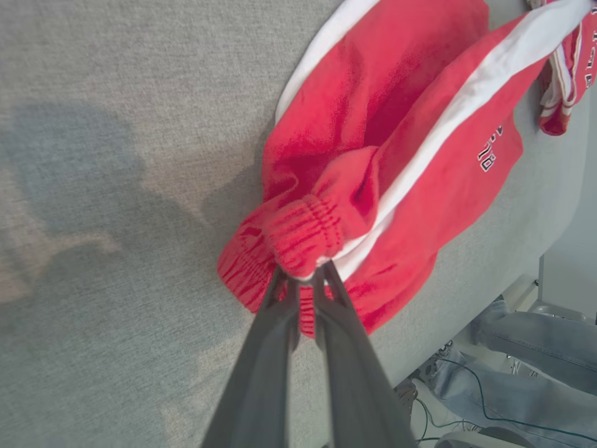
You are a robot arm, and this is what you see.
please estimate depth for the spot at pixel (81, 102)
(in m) 0.135 m.
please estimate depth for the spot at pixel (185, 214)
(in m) 0.163 m.
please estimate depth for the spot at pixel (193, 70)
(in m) 0.155 m.
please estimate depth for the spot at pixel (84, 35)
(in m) 0.131 m.
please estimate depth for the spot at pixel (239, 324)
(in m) 0.190 m.
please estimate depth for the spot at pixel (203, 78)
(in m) 0.159 m.
